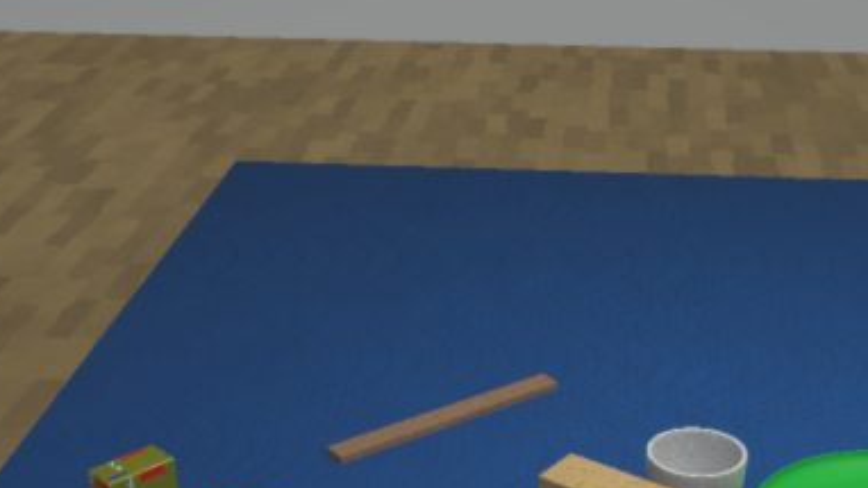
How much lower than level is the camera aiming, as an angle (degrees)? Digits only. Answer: 22
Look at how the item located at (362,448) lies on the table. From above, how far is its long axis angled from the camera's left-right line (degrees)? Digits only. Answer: 34
